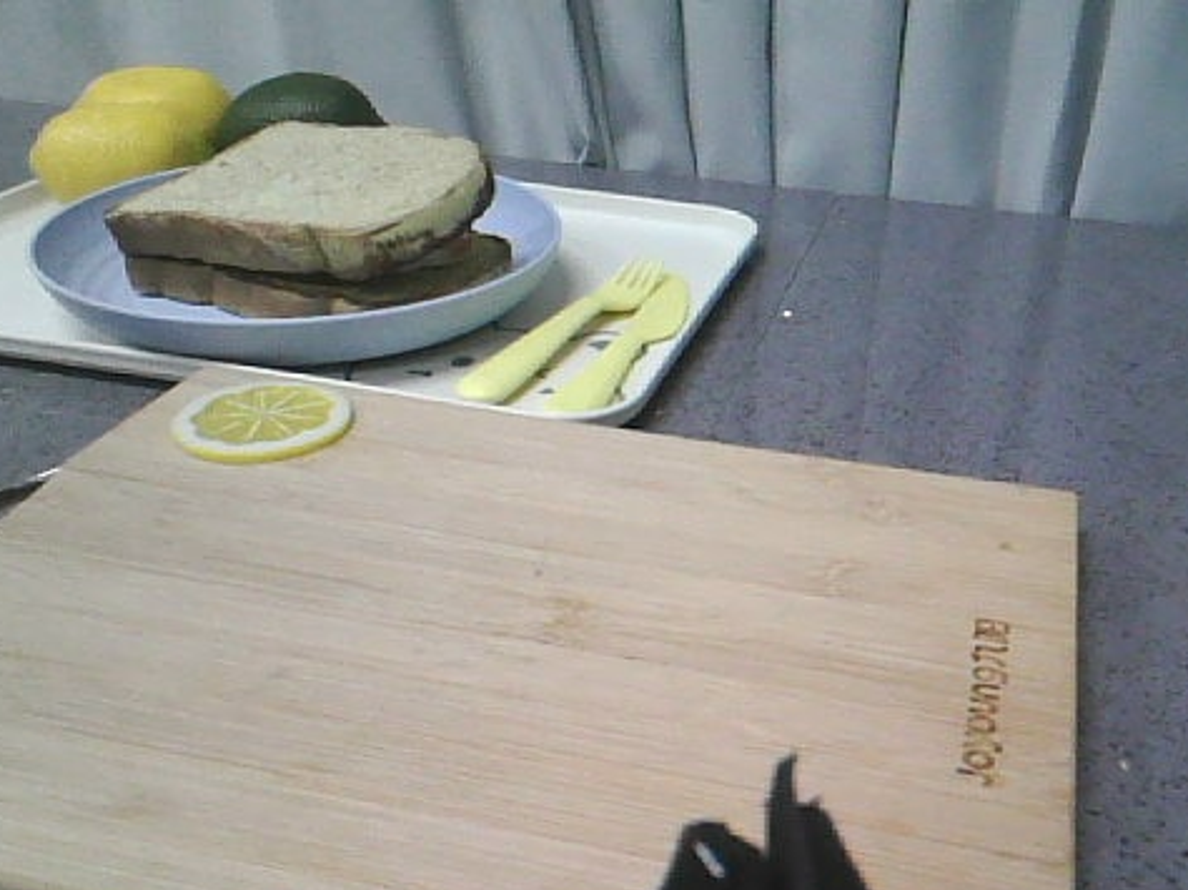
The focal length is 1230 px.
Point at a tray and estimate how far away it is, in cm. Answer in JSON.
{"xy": [1, 312], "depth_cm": 54.5}
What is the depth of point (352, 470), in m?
0.414
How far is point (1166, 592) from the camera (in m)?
0.404
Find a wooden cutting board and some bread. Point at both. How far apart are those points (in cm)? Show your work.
Wooden cutting board: pixel (357, 725), depth: about 30.8 cm
Bread: pixel (347, 201), depth: about 50.9 cm
Difference across the image: about 20.1 cm
Depth difference = 50.9 - 30.8 = 20.1 cm
Straight-line distance = sqrt(difference across the image^2 + depth difference^2) = sqrt(20.1^2 + 20.1^2) = 28.4 cm
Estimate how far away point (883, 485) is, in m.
0.420
